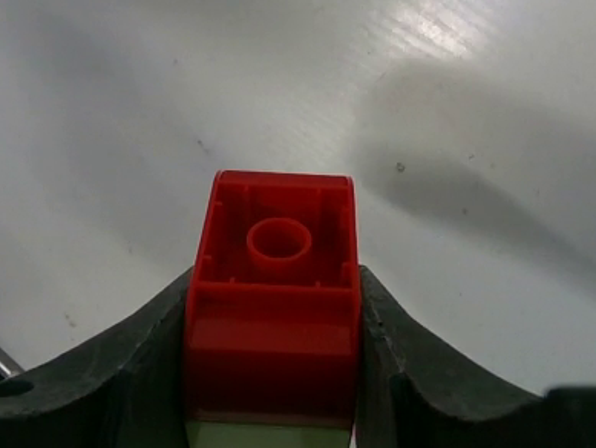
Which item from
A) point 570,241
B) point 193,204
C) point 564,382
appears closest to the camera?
point 570,241

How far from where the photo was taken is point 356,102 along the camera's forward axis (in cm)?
17.4

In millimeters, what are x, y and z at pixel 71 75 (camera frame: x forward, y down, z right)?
(234, -58, -89)

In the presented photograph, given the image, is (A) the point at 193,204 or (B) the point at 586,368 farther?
(A) the point at 193,204

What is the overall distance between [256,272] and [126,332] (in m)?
0.033

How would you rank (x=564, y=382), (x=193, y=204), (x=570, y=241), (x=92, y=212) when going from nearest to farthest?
(x=570, y=241) → (x=564, y=382) → (x=193, y=204) → (x=92, y=212)

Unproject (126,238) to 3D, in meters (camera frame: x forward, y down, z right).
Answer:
(0.262, 0.006, -0.075)

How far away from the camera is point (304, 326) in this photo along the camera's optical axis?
11.3cm

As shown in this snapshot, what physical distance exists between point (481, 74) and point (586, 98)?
26 millimetres

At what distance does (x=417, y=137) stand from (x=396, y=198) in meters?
0.022

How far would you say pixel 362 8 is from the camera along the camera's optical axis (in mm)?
160

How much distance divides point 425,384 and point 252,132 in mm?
137

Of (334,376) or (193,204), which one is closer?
(334,376)

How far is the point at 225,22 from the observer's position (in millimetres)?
185

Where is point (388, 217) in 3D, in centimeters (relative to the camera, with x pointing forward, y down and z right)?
(18.7, -0.2, 2.8)

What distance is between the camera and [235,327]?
0.112m

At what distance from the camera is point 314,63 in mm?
175

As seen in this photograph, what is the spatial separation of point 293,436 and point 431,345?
3.7 cm

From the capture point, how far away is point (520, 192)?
16.1 centimetres

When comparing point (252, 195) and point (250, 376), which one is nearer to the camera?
point (250, 376)

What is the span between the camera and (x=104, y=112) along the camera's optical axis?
0.765 ft

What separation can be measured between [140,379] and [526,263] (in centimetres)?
12.2

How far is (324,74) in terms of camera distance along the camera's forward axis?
0.576 feet
